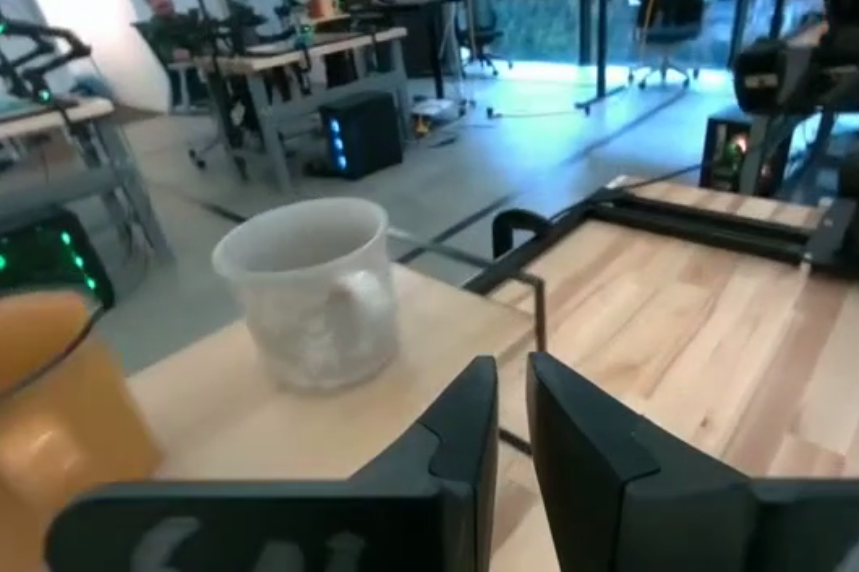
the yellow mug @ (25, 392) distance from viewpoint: 22.1 centimetres
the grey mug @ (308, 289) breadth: 9.4 centimetres
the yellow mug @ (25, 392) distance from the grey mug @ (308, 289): 13.1 centimetres
